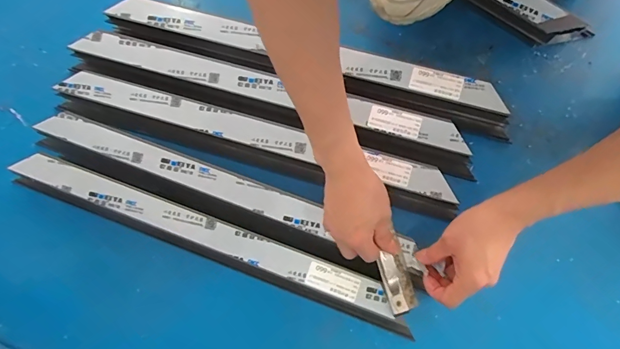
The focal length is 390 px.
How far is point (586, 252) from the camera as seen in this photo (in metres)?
0.53

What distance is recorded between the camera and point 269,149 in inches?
21.67

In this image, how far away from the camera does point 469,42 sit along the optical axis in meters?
0.58

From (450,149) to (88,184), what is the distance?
0.50 m

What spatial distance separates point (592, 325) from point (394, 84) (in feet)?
1.41

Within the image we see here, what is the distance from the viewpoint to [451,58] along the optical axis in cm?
58.0

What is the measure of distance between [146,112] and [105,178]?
109 mm

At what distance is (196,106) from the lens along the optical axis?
0.56m

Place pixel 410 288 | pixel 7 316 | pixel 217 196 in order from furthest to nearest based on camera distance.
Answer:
1. pixel 7 316
2. pixel 217 196
3. pixel 410 288

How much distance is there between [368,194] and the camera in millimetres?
427

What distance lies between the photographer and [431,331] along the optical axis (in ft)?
1.76

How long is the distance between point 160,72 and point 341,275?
1.260ft

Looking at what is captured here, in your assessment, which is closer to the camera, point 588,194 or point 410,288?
point 588,194

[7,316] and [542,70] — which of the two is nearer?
[542,70]

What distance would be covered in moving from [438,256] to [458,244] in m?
0.04

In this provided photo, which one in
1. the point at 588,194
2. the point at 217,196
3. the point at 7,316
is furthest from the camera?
the point at 7,316

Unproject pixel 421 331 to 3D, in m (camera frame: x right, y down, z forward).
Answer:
(0.154, 0.216, 0.537)

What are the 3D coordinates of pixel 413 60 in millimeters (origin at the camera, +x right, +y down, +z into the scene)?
(157, -172, 583)

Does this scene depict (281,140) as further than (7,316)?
No

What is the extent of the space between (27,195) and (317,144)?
0.51 m

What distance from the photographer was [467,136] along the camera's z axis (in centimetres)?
55.5

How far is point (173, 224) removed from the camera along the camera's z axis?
0.55 meters

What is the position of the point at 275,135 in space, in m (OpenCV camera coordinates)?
(-0.048, -0.055, 0.546)
